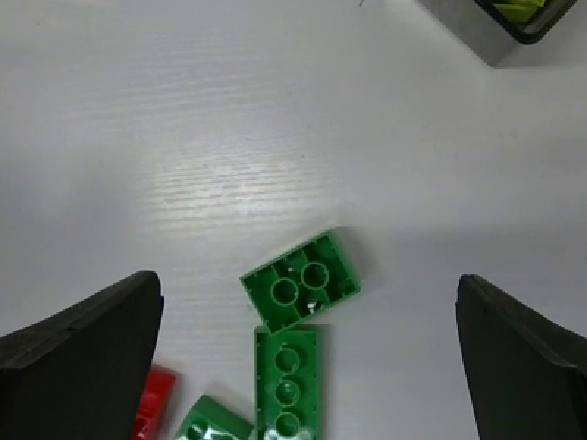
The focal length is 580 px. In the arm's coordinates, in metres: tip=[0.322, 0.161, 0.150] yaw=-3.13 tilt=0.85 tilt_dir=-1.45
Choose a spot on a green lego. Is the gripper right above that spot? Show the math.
Green lego: pixel (310, 277)
Where the gripper would land: (352, 247)
Error right in the picture ≈ -0.018 m
Error up in the picture ≈ -0.014 m
Picture right, in the arm's axes = (cos(yaw), sin(yaw)) = (cos(-3.13), sin(-3.13)) = (-1.000, -0.012)
Picture up, in the arm's axes = (-sin(yaw), cos(yaw)) = (0.012, -1.000)
Move = error right × picture right + error up × picture up = -0.018 × (-1.000, -0.012) + (-0.014) × (0.012, -1.000) = (0.018, 0.014) m
Target = tip + move = (0.322, 0.161) + (0.018, 0.014) = (0.340, 0.175) m
Distance to move = √(0.018² + 0.014²) = 0.023 m
Lined up (within 0.02 m)? 0.023 ≥ 0.02, so no
